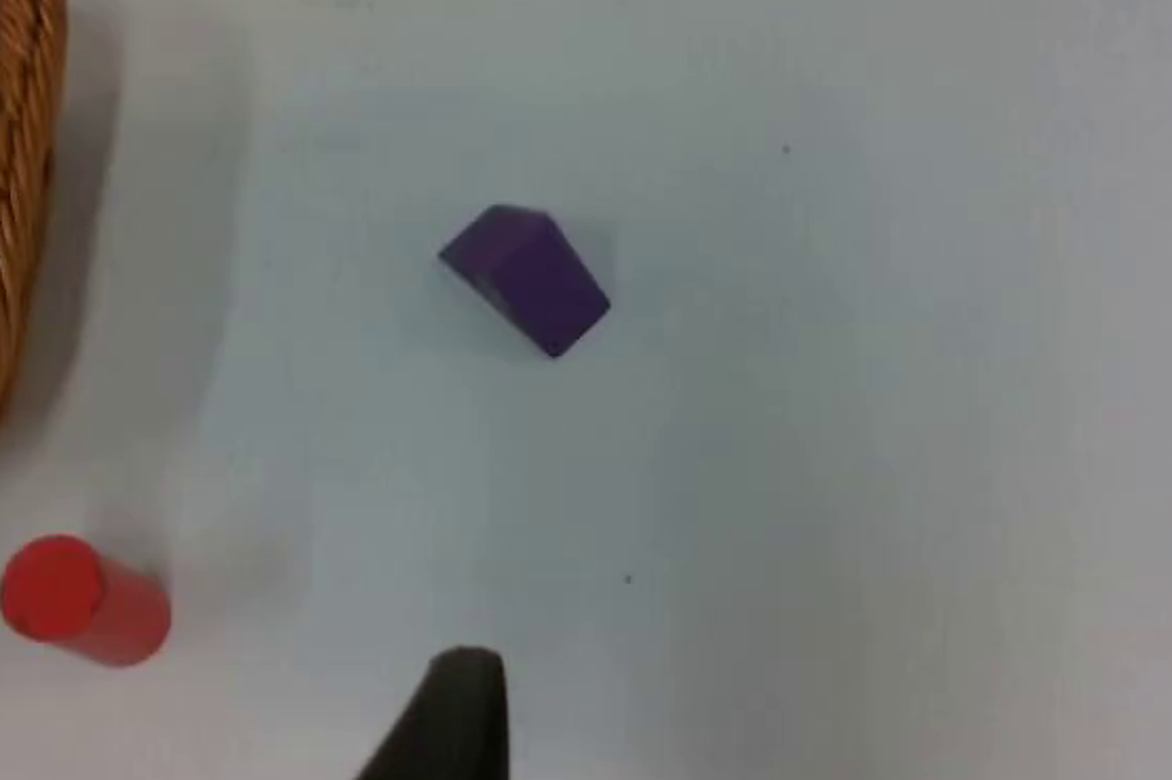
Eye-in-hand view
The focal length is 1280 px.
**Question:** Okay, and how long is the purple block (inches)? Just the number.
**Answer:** 2.2

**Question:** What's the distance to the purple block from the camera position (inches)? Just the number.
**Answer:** 16.3

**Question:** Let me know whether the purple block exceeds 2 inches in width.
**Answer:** No.

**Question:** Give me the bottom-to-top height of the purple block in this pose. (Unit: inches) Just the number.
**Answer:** 1.5

